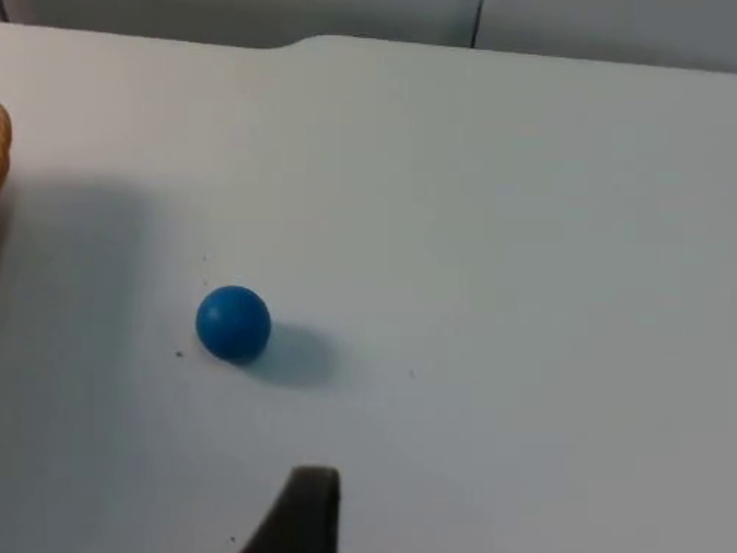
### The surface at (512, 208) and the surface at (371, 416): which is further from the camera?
the surface at (512, 208)

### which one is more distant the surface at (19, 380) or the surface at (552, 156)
the surface at (552, 156)

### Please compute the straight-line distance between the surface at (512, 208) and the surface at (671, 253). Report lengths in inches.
4.6 in

